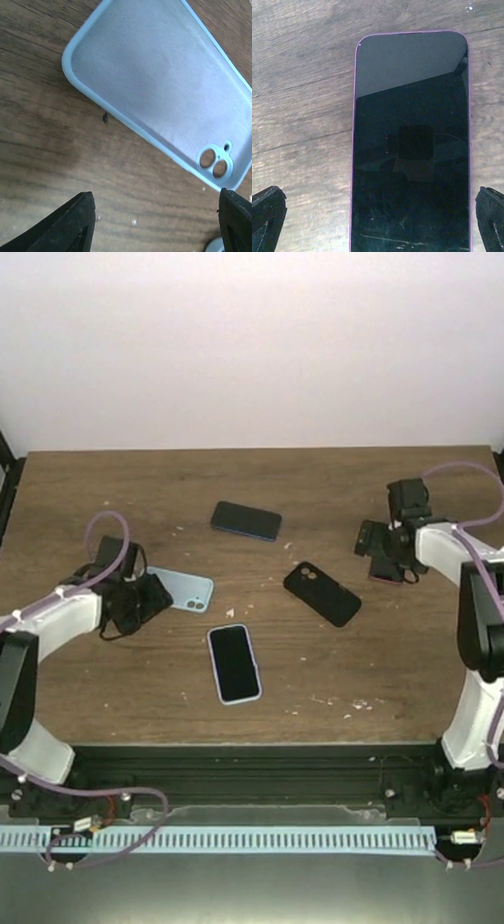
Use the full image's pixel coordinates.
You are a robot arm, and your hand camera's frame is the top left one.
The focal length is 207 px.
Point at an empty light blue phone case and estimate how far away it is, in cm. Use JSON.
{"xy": [164, 89], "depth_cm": 13.1}
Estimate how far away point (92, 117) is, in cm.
11.5
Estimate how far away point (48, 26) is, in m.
0.099
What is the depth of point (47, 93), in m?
0.103
